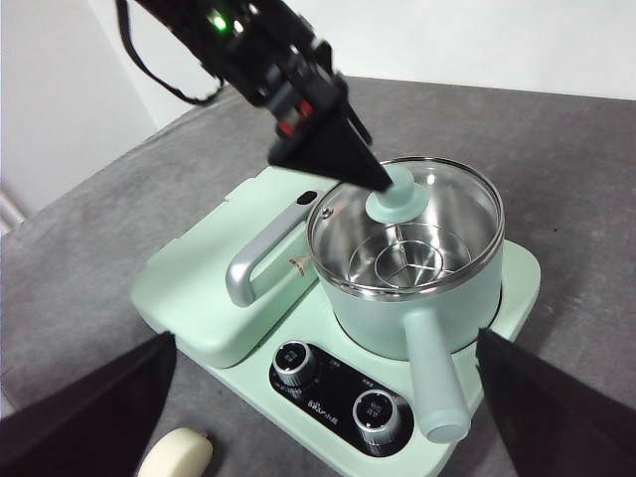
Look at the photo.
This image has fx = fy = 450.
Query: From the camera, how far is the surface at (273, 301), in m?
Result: approx. 0.417 m
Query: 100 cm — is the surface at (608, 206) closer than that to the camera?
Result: yes
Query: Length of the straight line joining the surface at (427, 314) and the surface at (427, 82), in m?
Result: approx. 0.613 m
